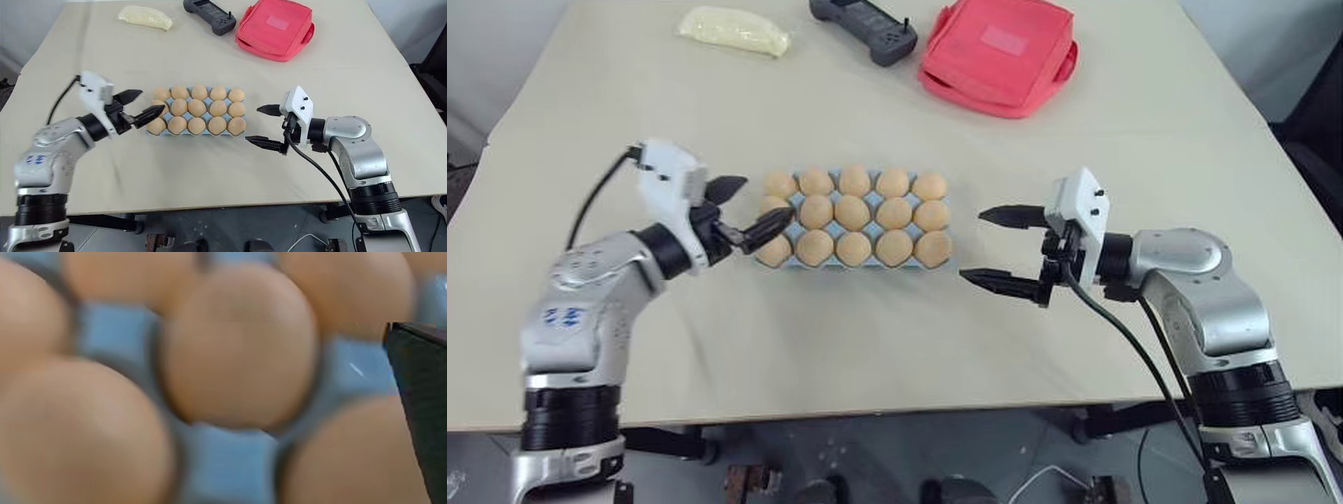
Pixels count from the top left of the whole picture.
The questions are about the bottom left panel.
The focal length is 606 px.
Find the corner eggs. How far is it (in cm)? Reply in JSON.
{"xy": [78, 448], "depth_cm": 11.5}
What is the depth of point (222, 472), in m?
0.123
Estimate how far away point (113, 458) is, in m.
0.118
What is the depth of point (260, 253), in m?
0.181
